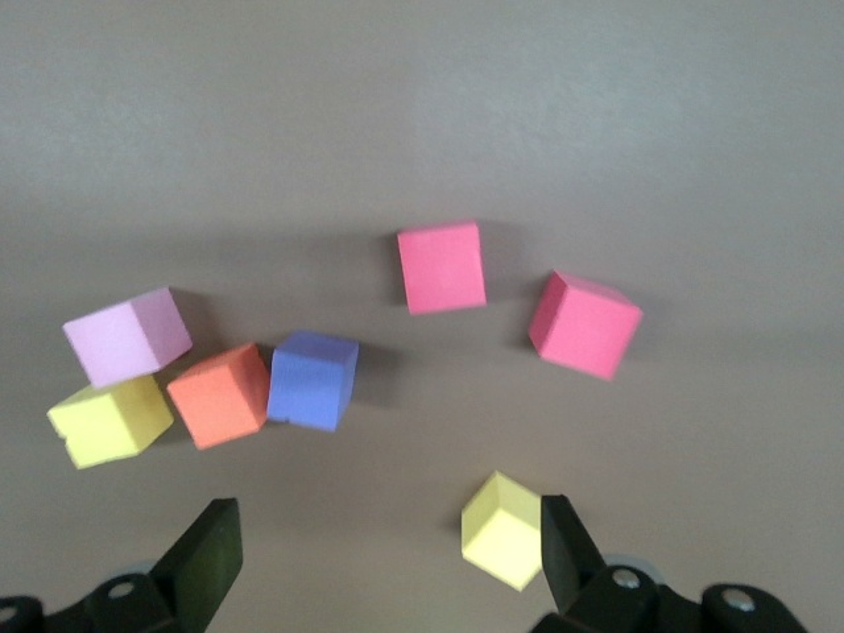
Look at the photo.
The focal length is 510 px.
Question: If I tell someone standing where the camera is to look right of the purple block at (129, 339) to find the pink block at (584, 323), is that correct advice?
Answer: yes

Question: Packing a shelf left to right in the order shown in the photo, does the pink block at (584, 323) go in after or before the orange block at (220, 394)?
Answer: after

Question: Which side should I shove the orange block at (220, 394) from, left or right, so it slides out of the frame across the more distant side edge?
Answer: left

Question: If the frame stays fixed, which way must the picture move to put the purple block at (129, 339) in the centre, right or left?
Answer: right

